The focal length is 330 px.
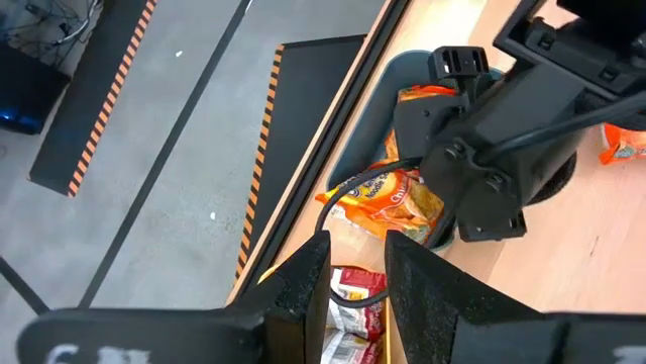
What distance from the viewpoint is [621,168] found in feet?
1.12

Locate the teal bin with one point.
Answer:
[405,75]

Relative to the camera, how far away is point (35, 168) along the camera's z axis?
2091 mm

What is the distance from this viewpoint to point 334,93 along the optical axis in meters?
1.40

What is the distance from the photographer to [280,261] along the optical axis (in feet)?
1.47

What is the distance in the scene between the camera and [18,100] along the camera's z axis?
1985 millimetres

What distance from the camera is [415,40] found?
1.503 ft

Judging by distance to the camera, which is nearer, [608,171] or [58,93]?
[608,171]

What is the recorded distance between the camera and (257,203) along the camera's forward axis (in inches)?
55.48

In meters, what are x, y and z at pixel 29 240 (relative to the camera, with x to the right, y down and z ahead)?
(-1.785, 0.328, 1.948)

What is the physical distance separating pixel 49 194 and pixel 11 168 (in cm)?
48.5

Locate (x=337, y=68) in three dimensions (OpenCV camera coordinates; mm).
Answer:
(51, -515, 1435)

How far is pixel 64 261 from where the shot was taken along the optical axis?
1801 millimetres

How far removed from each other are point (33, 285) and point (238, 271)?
1378 mm

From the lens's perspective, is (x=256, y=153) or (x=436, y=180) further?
(x=256, y=153)

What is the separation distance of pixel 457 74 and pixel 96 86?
247.8 centimetres

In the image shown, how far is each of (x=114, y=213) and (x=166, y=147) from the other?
45.8cm

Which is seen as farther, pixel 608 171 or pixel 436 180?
pixel 608 171

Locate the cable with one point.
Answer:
[375,173]
